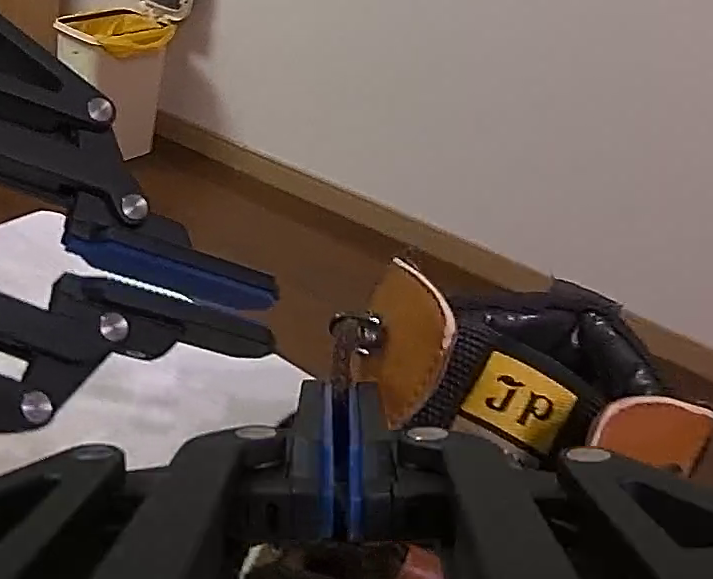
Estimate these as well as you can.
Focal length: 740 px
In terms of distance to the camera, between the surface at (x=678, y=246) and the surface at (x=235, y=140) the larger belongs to the surface at (x=235, y=140).
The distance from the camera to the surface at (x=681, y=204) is 1.61 m.
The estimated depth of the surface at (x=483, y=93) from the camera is 1.72 m.
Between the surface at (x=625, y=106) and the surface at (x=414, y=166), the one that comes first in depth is the surface at (x=625, y=106).
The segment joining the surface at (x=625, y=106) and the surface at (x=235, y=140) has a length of 1.09 m.
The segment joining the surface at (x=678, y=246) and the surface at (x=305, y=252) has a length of 0.91 m.
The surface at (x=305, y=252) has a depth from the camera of 1.83 m.
